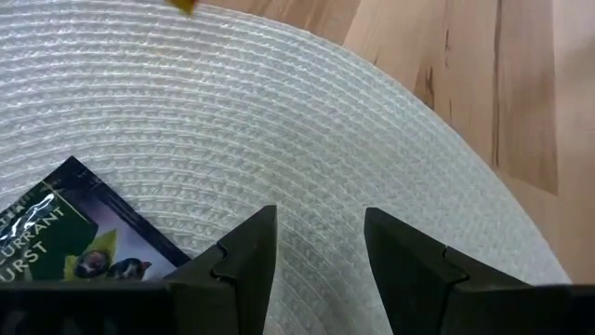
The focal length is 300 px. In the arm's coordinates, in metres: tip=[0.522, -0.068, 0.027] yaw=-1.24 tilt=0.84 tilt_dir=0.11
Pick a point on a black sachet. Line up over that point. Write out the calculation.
Black sachet: at (64, 236)
Spot straight below the gripper: (319, 230)
Gap right in the image: about -0.087 m
Gap up in the image: about -0.008 m
Image right, in the arm's axes = (cos(yaw), sin(yaw)) = (cos(-1.24), sin(-1.24)) = (0.325, -0.946)
Image up, in the arm's axes = (-sin(yaw), cos(yaw)) = (0.946, 0.325)
Move = gap right * image right + gap up * image up = -0.087 * (0.325, -0.946) + (-0.008) * (0.946, 0.325) = (-0.036, 0.080) m
Goal = tip + move = (0.522, -0.068) + (-0.036, 0.080) = (0.486, 0.012) m
Length of the move = sqrt((-0.036)^2 + 0.080^2) = 0.088 m
Lined up already (within 0.02 m)? 0.088 >= 0.02, so no
